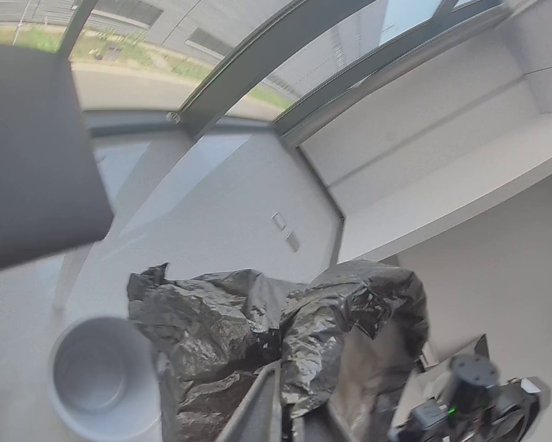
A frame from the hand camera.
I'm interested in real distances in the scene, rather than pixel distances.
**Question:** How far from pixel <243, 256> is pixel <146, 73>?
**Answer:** approx 0.90m

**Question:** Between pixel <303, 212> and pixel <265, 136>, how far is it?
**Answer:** About 0.85m apart.

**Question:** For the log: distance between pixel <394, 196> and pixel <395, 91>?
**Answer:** Looks like 1.16m.

